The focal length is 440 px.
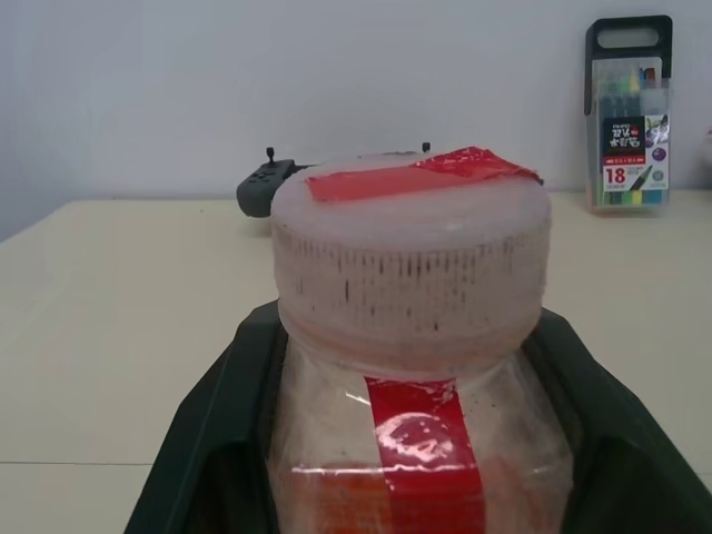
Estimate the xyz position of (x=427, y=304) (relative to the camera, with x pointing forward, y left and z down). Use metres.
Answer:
(0.057, -0.009, 0.005)

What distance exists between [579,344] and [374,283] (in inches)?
1.51

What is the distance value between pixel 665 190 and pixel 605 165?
0.213 feet

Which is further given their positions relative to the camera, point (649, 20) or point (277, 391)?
point (649, 20)

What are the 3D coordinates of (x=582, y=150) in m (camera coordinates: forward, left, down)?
(0.504, -0.262, -0.137)

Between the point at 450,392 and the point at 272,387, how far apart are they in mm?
26

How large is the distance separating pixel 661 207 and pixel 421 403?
0.533 metres

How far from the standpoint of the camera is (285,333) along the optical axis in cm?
7.2

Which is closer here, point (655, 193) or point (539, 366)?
point (539, 366)

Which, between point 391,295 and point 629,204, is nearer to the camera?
point 391,295

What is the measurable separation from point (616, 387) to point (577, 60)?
1.662ft

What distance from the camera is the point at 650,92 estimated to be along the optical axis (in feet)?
1.432

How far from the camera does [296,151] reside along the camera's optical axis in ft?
1.718

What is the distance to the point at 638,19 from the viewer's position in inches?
17.29

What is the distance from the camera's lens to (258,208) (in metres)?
0.414

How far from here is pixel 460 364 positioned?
2.43 inches

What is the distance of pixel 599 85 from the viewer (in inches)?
17.46

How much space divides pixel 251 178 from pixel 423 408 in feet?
1.291

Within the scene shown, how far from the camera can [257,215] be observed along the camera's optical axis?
0.419 metres

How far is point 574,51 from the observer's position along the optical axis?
461mm

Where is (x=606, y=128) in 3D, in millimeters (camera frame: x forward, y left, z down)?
(439, -253, -142)
